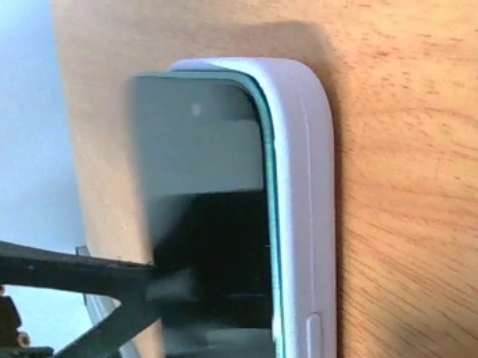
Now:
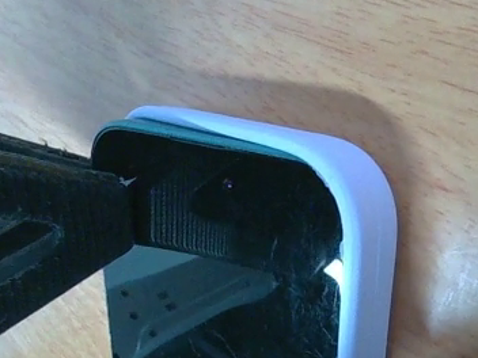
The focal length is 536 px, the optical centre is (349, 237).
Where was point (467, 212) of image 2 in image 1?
[402, 67]
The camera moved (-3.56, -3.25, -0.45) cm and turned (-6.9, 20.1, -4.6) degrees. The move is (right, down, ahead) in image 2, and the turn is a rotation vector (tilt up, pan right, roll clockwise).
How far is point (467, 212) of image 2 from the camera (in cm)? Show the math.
Match in image 1: (402, 67)
Lens distortion: small
With the camera's turn undone = (402, 67) rotated by (6.9, -20.1, 4.6) degrees = (226, -15)
Parallax in x = 226 - 467 = -241 px
Pixels from centre = 226 - 349 = -123 px
Depth = (focal length * move right - pixels from centre * move ahead) / parallax = (536 * (-3.56) - (-123) * (-0.45)) / (-241) = (-1908.16 - 55.35) / (-241) = -1963.51 / (-241) = 8.1 cm
